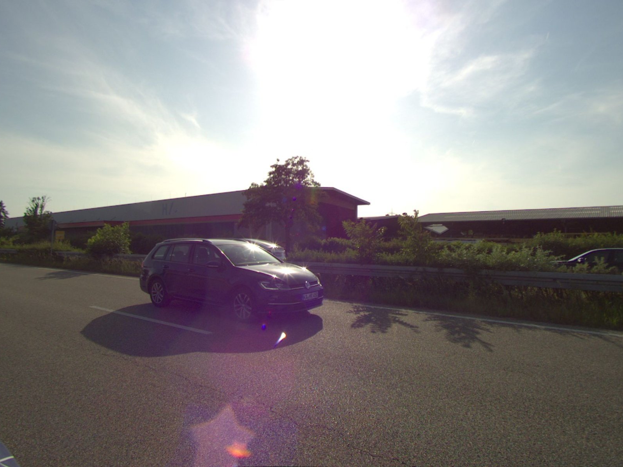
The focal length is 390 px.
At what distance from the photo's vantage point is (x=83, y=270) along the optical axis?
57.3ft

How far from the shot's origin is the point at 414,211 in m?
9.67

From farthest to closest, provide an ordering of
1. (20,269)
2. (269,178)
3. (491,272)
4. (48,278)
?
1. (269,178)
2. (20,269)
3. (48,278)
4. (491,272)

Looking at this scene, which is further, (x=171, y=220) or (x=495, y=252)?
(x=171, y=220)

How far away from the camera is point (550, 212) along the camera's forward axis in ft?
202

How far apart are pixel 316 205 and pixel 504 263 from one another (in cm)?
3307

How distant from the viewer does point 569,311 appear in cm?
731

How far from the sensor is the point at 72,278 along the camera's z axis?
48.1 ft

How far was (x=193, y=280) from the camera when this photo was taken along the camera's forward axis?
7.55 meters

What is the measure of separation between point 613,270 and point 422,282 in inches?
138

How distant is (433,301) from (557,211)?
6434cm

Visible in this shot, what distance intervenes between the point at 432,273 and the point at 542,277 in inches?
85.7

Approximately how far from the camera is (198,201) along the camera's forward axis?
204 ft

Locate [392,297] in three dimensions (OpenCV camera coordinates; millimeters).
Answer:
(1766, 1360, 8716)

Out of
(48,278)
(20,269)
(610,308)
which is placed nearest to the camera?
(610,308)

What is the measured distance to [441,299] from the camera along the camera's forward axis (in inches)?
334

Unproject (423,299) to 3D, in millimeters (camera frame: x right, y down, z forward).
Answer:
(2357, 1370, 8463)

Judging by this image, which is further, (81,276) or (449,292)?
(81,276)

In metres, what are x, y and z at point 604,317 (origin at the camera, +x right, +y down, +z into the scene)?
(4.89, 1.37, 6.92)

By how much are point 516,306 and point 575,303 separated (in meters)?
0.94

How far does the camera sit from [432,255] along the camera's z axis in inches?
370

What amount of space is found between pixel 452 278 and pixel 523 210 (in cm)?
6725

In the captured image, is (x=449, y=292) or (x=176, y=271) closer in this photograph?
(x=176, y=271)
